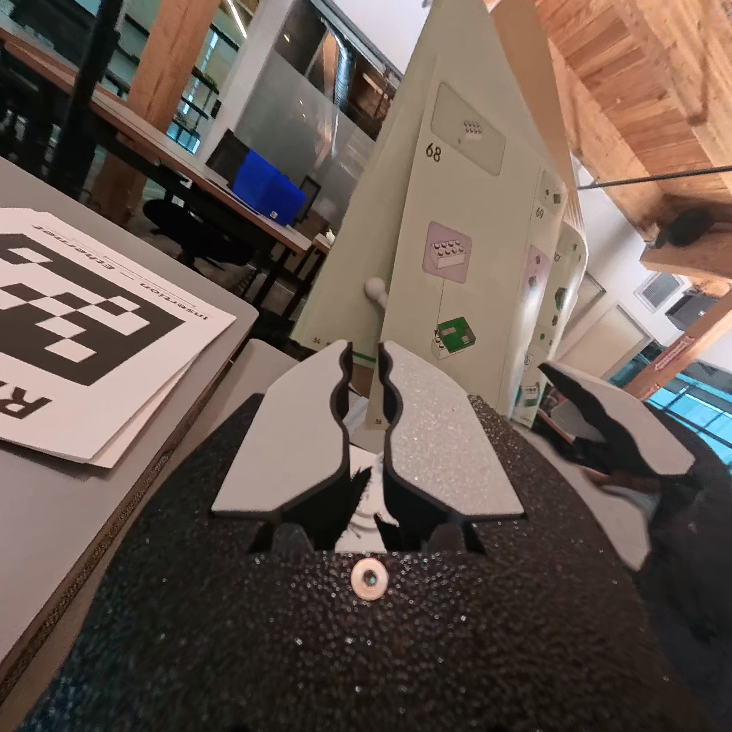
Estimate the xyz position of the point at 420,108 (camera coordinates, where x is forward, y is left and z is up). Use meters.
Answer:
(0.138, -0.024, 0.115)

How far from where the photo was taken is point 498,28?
148mm

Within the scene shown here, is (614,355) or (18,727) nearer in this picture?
(18,727)

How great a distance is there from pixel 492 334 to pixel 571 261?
6.07 inches

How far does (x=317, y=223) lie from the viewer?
11.556 ft

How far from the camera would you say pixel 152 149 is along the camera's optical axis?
4.082 ft

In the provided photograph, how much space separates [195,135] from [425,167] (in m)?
4.444

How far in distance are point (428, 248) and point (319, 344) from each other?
3.03 inches

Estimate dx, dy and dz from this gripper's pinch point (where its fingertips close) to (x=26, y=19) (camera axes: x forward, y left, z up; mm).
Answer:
(1677, 2012, 2047)

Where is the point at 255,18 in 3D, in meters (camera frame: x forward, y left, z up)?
(2.685, 0.965, 3.039)

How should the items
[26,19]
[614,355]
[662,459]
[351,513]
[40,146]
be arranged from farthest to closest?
[614,355]
[26,19]
[40,146]
[351,513]
[662,459]

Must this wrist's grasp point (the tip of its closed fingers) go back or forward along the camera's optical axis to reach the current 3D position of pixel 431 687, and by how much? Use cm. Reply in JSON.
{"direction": "back", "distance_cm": 10.4}

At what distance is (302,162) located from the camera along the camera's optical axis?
3.222 meters

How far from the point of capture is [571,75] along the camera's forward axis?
3.021 meters

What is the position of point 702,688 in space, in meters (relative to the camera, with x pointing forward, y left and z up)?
(0.159, -0.174, -0.167)

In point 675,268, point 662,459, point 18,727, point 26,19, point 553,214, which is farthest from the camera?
point 675,268

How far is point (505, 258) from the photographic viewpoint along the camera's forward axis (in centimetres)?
19.8

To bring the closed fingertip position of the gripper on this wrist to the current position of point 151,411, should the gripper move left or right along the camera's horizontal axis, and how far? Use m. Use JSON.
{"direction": "left", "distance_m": 0.141}

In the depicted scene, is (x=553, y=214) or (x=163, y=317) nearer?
(x=553, y=214)

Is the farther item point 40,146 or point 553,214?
point 40,146

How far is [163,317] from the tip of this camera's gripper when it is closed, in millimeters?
267

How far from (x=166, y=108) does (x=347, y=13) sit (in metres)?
2.060

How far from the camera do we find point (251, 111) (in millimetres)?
2997

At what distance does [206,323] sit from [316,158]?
3589 millimetres

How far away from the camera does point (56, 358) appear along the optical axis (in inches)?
7.80

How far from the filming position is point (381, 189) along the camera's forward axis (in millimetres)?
141

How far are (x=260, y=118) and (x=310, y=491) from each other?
398.5 centimetres
